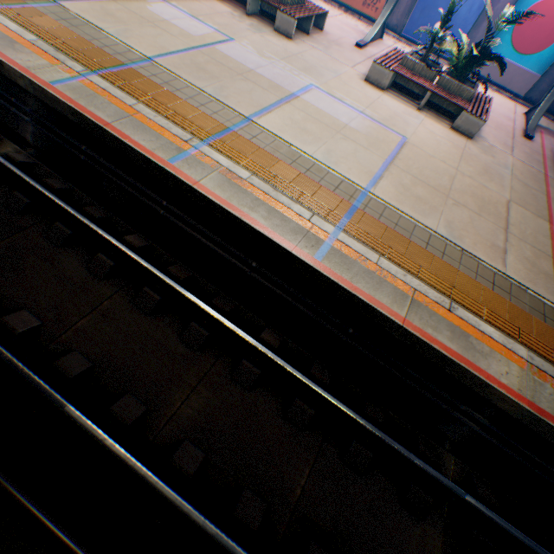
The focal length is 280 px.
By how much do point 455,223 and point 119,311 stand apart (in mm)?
6742

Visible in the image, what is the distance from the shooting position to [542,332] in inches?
189

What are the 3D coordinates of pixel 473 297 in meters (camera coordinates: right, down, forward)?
(3.44, 0.36, 4.84)

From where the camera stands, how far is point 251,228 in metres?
4.51

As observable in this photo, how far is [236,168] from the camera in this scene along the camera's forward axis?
203 inches

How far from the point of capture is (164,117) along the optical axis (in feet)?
17.9

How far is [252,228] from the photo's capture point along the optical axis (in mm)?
4496

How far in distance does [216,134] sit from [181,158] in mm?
1100

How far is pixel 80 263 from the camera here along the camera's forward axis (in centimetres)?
470

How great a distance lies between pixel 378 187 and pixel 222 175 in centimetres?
331

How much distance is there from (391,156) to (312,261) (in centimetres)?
435

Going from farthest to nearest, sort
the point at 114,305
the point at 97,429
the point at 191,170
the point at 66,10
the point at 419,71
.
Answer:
the point at 419,71
the point at 66,10
the point at 191,170
the point at 114,305
the point at 97,429

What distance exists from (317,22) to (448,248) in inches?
436

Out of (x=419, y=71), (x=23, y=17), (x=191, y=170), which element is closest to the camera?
(x=191, y=170)

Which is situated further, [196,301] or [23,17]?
[23,17]

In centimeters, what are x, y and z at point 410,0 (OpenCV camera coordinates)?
(595, -1231, 1233)

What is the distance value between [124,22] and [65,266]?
271 inches

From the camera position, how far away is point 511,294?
5.15 meters

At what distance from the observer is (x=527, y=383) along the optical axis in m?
4.14

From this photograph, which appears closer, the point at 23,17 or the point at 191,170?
the point at 191,170

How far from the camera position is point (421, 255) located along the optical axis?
5.11 metres

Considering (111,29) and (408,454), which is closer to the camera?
(408,454)

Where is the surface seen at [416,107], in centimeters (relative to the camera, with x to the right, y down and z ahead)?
(460, -557, 912)
